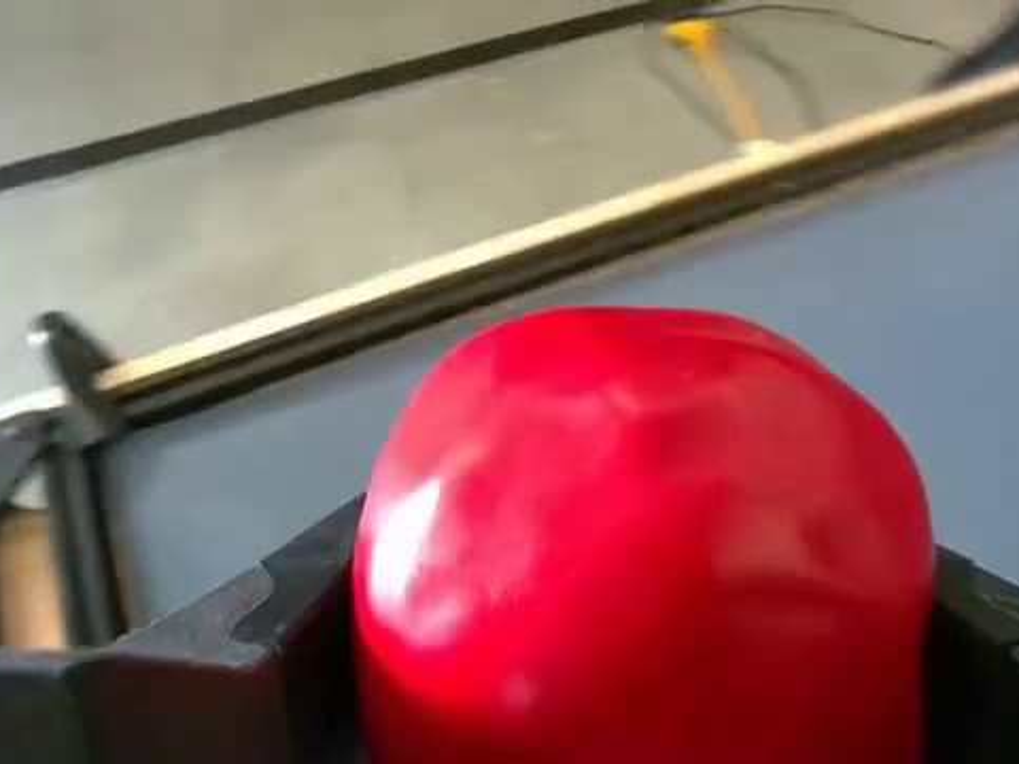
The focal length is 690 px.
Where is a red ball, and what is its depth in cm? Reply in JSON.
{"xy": [644, 552], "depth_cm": 5.8}
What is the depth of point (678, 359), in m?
0.068
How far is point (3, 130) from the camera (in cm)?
163.2
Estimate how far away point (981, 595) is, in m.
0.067
